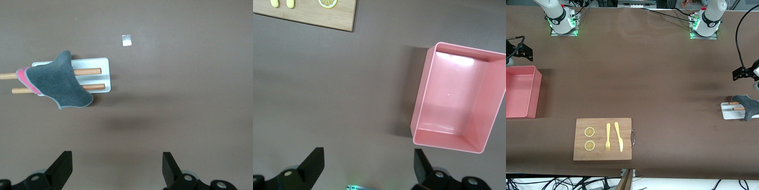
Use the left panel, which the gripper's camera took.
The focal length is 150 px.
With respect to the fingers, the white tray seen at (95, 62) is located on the left.
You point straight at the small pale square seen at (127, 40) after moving 0.8 cm to the right and 20.4 cm up.
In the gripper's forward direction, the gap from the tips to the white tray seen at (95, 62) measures 32.2 cm.
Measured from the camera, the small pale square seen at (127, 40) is 46.0 cm away.
